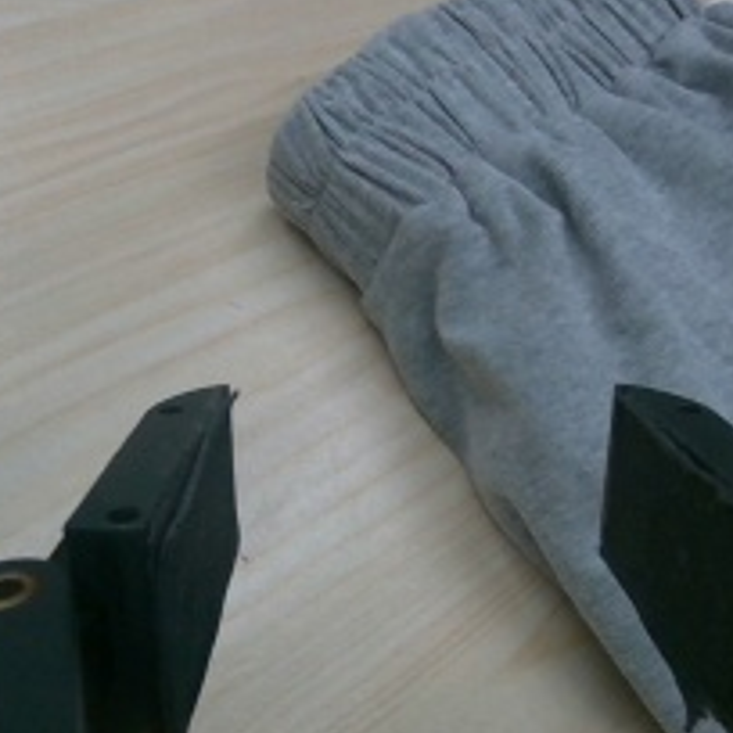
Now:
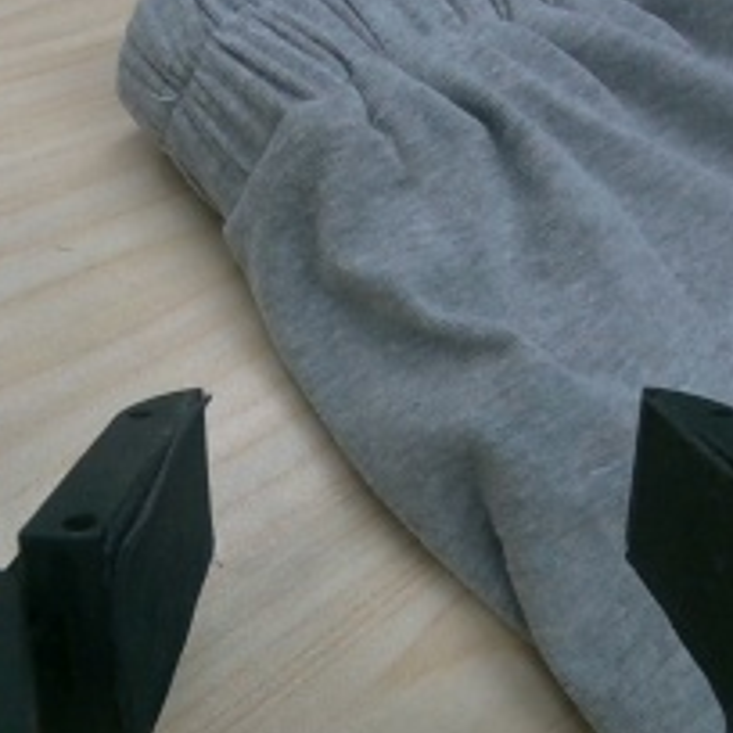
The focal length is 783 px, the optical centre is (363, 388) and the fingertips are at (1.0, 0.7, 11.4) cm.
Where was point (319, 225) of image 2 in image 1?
[435, 303]
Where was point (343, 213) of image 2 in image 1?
[450, 294]
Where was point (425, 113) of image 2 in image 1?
[514, 204]
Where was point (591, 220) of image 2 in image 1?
[652, 279]
